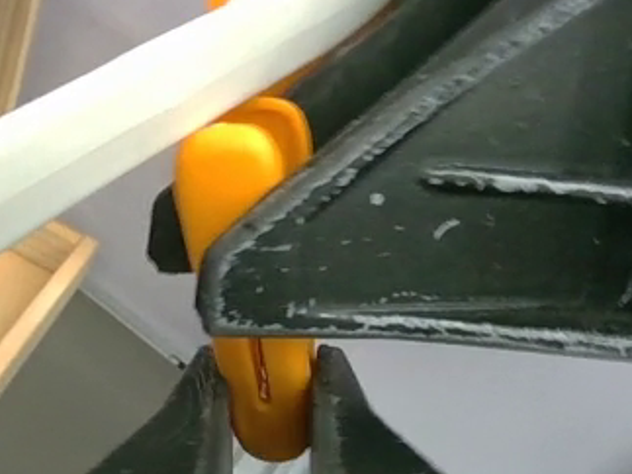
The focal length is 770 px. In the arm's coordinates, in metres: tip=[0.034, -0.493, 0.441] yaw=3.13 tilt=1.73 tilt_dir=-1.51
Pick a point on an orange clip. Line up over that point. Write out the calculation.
Orange clip: at (243, 187)
Where the gripper would land: (273, 364)
Error right in the picture ≈ -0.026 m
Error up in the picture ≈ -0.013 m, ignoring height (the point only appears above the landing spot because of the viewpoint)
Picture right, in the arm's axes = (cos(yaw), sin(yaw)) = (cos(3.13), sin(3.13)) = (-1.000, 0.012)
Picture up, in the arm's axes = (-sin(yaw), cos(yaw)) = (-0.012, -1.000)
Move = error right · picture right + error up · picture up = -0.026 · (-1.000, 0.012) + (-0.013) · (-0.012, -1.000) = (0.026, 0.013) m
Target = tip + move = (0.034, -0.493) + (0.026, 0.013) = (0.060, -0.480) m
Distance to move = √(0.026² + 0.013²) = 0.029 m
Lined up before the move (within 0.02 m)? 0.029 ≥ 0.02, so no
